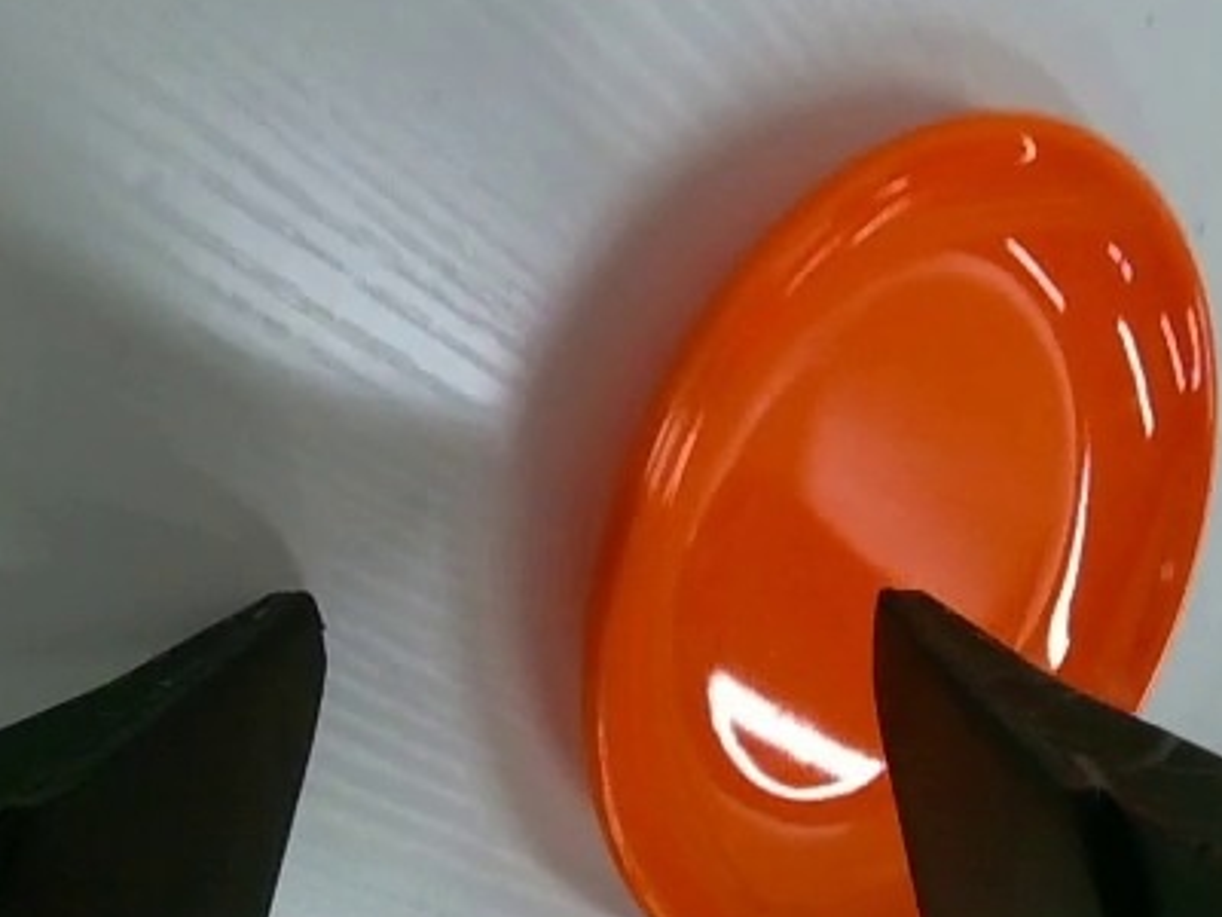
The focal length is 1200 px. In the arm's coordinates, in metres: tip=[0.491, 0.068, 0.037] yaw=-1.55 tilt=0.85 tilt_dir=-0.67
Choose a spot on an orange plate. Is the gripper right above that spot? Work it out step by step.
Orange plate: pixel (945, 389)
Spot straight below the gripper: (501, 570)
Error right in the picture ~ 0.083 m
Error up in the picture ~ 0.016 m
Picture right, in the arm's axes = (cos(yaw), sin(yaw)) = (cos(-1.55), sin(-1.55)) = (0.021, -1.000)
Picture up, in the arm's axes = (-sin(yaw), cos(yaw)) = (1.000, 0.021)
Move = error right * picture right + error up * picture up = 0.083 * (0.021, -1.000) + 0.016 * (1.000, 0.021) = (0.018, -0.083) m
Goal = tip + move = (0.491, 0.068) + (0.018, -0.083) = (0.509, -0.015) m
Distance to move = sqrt(0.018**2 + (-0.083)**2) = 0.085 m
Lined up (within 0.02 m)? 0.085 >= 0.02, so no
